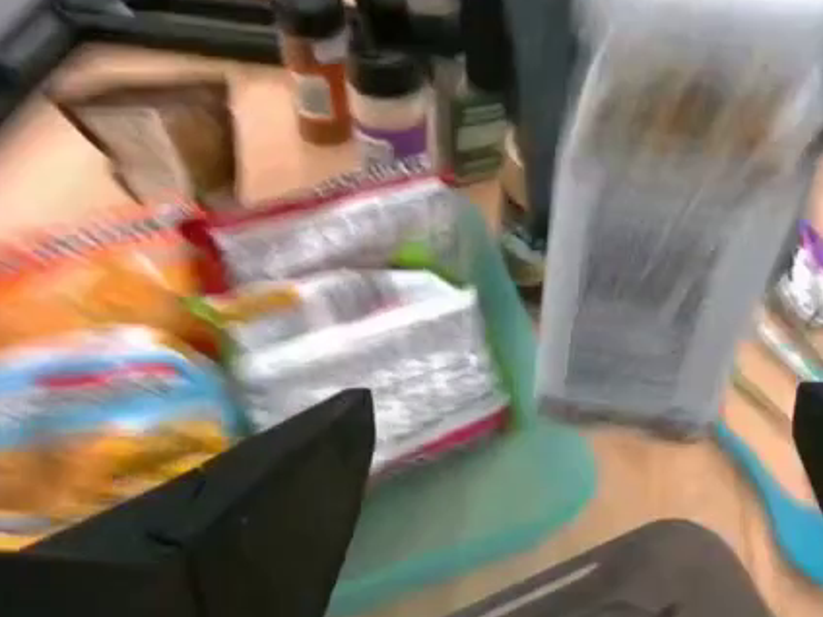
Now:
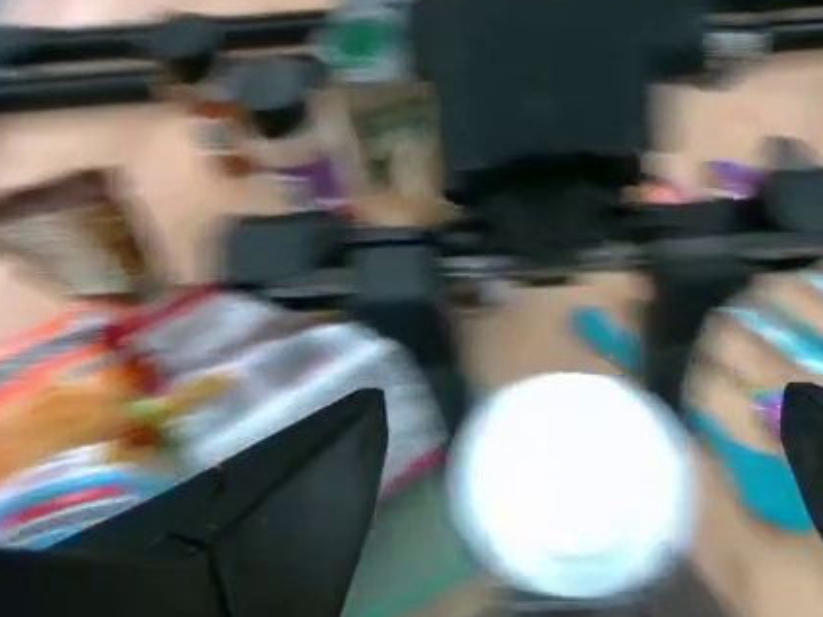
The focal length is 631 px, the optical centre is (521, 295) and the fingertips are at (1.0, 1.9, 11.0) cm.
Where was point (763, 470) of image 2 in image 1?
[807, 527]
